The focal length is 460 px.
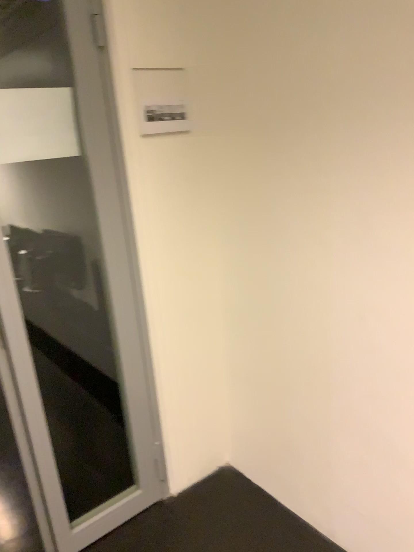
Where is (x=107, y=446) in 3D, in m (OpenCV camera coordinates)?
(-0.50, 0.90, 2.35)

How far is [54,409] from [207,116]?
6.45 feet

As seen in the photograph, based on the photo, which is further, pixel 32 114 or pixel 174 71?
pixel 174 71

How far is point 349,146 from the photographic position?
1258 mm

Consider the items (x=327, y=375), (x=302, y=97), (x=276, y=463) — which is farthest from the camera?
(x=276, y=463)

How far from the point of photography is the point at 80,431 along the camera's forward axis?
98.3 inches

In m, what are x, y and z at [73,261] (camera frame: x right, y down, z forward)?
(-0.81, -0.05, 2.80)

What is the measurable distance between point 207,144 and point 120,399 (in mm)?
1041

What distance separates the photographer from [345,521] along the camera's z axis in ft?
5.34

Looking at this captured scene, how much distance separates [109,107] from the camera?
60.4 inches

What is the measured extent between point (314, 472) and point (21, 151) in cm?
150

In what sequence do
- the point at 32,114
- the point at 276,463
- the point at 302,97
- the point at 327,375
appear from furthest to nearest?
the point at 276,463 > the point at 327,375 > the point at 32,114 > the point at 302,97

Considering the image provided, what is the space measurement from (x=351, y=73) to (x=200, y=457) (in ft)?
5.43

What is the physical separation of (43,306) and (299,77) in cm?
290

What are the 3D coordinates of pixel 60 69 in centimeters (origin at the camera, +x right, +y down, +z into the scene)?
(-78, -108, 247)

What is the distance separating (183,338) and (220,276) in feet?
1.02

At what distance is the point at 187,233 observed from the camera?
1804mm

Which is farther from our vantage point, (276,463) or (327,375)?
(276,463)

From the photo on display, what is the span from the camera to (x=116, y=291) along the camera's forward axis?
1.72m

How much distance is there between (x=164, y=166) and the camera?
171cm

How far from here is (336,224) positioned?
53.3 inches

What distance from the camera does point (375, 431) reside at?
4.72 feet

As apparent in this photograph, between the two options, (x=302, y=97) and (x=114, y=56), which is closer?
(x=302, y=97)
